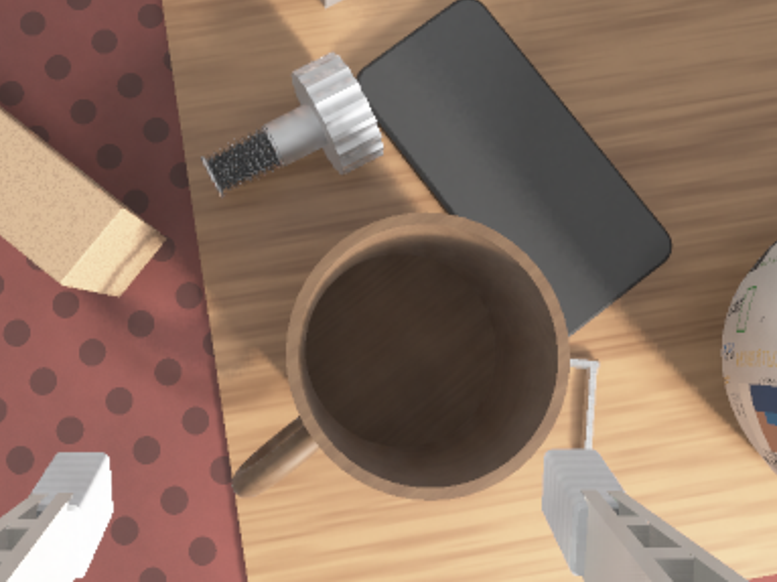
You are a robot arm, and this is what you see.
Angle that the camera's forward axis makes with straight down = 6°
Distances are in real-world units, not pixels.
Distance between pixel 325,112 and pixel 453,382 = 13 centimeters
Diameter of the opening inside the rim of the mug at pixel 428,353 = 9 centimeters
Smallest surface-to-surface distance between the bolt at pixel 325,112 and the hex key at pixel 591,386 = 11 centimeters
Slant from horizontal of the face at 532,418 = 88°
